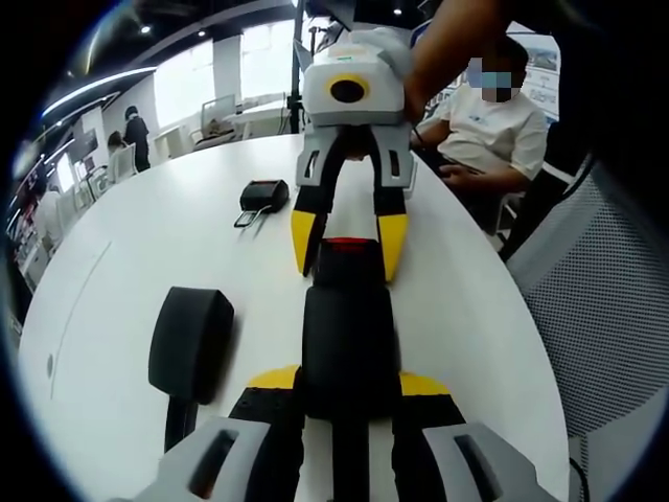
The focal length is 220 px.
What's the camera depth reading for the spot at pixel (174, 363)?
Roughly 3.6 inches.
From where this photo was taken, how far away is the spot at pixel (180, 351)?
Roughly 3.7 inches.
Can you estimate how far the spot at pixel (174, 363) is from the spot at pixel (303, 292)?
Roughly 4.2 inches.
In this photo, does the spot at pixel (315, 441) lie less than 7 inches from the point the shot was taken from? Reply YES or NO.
YES.
